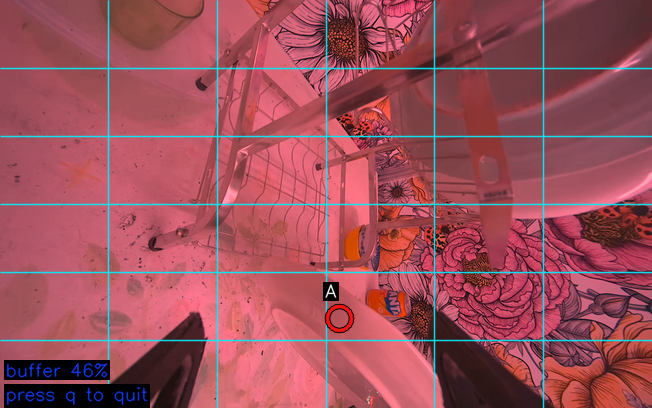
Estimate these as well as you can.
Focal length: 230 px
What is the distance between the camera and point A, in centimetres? 15.2 centimetres.
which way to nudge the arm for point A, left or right Right.
